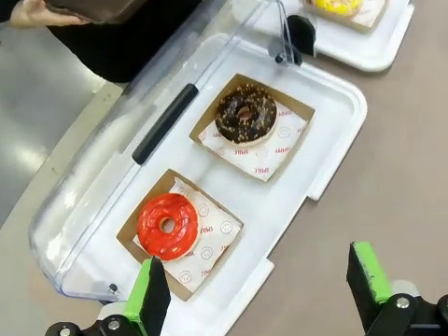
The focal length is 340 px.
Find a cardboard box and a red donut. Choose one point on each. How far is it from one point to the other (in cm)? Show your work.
Cardboard box: pixel (162, 188), depth ≈ 46.3 cm
Red donut: pixel (170, 206), depth ≈ 44.0 cm
Difference across the image ≈ 2.6 cm
Depth difference = 46.3 - 44.0 = 2.3 cm
Straight-line distance = sqrt(difference across the image^2 + depth difference^2) = sqrt(2.6^2 + 2.3^2) = 3.5 cm
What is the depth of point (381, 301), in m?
0.10
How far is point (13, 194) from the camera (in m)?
1.47
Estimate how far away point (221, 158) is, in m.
0.48
